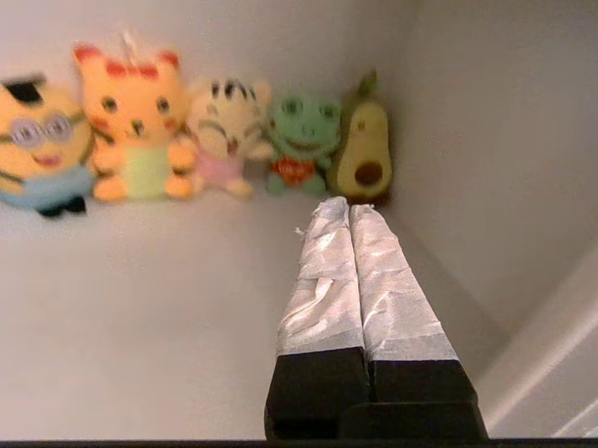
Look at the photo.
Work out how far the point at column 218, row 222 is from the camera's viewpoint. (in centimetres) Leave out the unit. 59.3
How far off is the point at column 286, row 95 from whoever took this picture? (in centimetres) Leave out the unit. 59.2
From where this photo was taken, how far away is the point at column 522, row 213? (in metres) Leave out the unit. 0.513
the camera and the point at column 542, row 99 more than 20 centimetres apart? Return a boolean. true
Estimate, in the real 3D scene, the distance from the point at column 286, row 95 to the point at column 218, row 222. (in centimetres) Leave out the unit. 21.0
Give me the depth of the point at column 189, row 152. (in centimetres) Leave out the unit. 57.3
